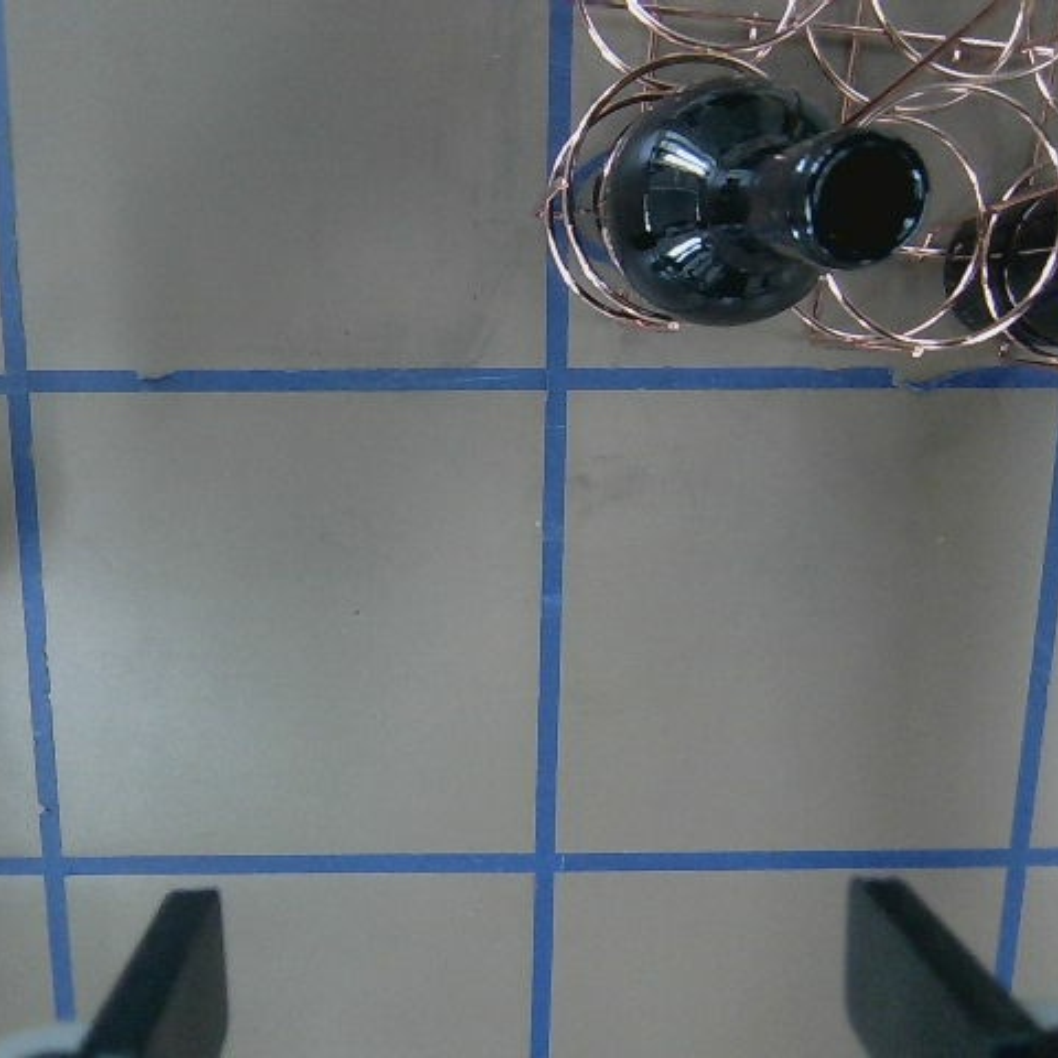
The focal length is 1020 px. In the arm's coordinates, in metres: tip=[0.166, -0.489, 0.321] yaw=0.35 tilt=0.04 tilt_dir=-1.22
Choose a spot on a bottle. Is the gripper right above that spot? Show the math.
Bottle: pixel (735, 197)
Going straight down, the gripper lands at: (479, 561)
Offset right in the picture ~ 0.061 m
Offset up in the picture ~ 0.128 m
Picture right, in the arm's axes = (cos(yaw), sin(yaw)) = (cos(0.35), sin(0.35)) = (0.939, 0.343)
Picture up, in the arm's axes = (-sin(yaw), cos(yaw)) = (-0.343, 0.939)
Move = offset right * picture right + offset up * picture up = 0.061 * (0.939, 0.343) + 0.128 * (-0.343, 0.939) = (0.013, 0.141) m
New position = tip + move = (0.166, -0.489) + (0.013, 0.141) = (0.179, -0.348) m
Length of the move = sqrt(0.013**2 + 0.141**2) = 0.142 m
Lined up (within 0.02 m)? 0.142 >= 0.02, so no
